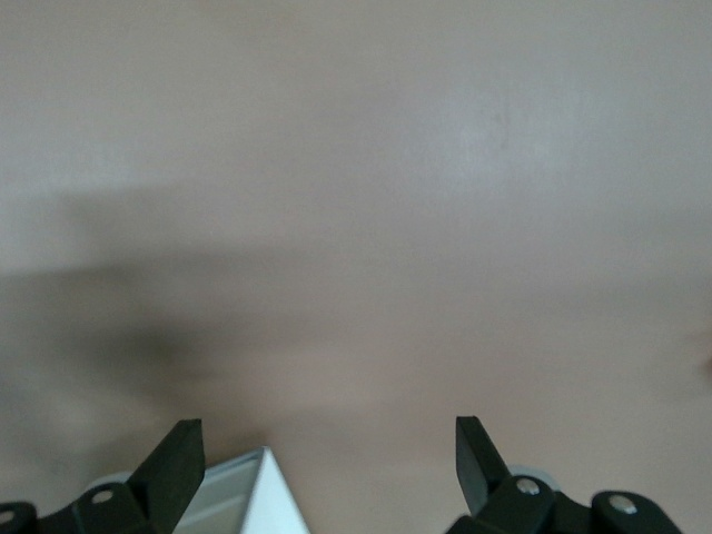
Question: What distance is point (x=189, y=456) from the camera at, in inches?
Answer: 5.4 in

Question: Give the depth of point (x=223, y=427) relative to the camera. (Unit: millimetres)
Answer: 546 mm

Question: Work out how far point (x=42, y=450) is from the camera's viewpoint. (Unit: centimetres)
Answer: 54.3 cm

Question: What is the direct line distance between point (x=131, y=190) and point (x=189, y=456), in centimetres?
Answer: 43.5 cm

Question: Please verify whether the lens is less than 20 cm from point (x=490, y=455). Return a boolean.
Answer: true

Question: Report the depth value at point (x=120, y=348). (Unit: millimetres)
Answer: 524 mm

